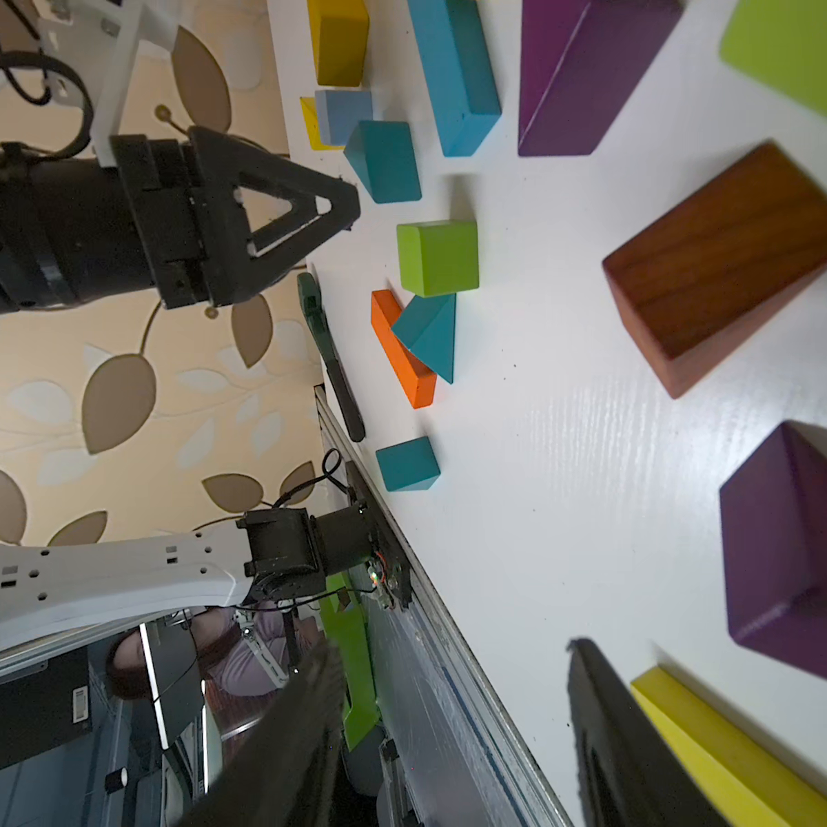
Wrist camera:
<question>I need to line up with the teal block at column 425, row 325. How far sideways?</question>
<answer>left: 1.4 cm</answer>
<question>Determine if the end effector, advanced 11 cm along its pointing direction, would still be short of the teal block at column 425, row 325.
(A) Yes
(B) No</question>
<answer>(A)</answer>
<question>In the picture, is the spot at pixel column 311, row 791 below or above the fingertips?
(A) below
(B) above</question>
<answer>(A)</answer>
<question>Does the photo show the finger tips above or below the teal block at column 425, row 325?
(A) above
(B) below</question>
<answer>(B)</answer>
